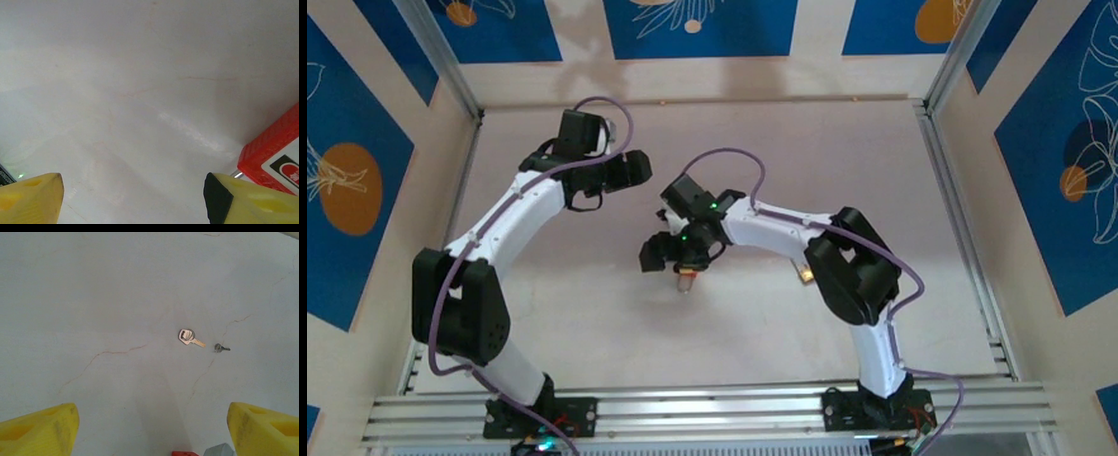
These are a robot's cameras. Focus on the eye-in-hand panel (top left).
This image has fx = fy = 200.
> Give the lateral move that would center the gripper on the red lock at (273, 156). Give it in cm.
5.7 right
> In the gripper frame, where vertically is the red lock at (273, 156) compared with the gripper's line of pointing? Give it in cm.
1.8 up
> Tell me how far into the scene the red lock at (273, 156) sits, measured from the camera. Give it in cm. Number only.
8.3
